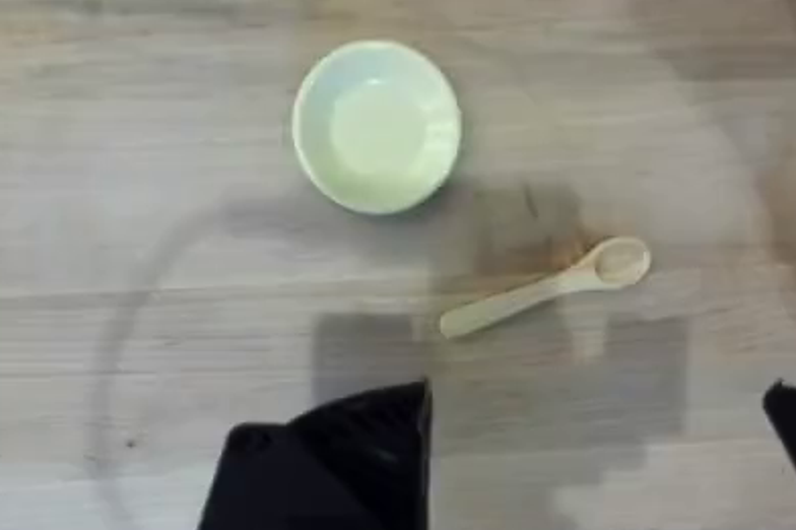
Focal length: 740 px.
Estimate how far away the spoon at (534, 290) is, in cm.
37.5
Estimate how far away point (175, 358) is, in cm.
36.8
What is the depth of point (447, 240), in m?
0.371
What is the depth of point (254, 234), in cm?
36.4
